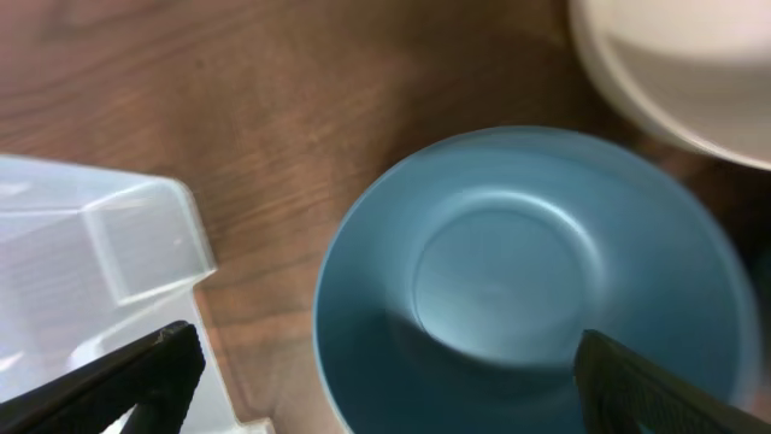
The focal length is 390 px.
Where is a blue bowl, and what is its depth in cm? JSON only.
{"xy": [523, 239], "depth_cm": 21.1}
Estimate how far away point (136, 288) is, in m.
0.26
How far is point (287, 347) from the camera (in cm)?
24.4
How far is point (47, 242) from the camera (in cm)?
26.4
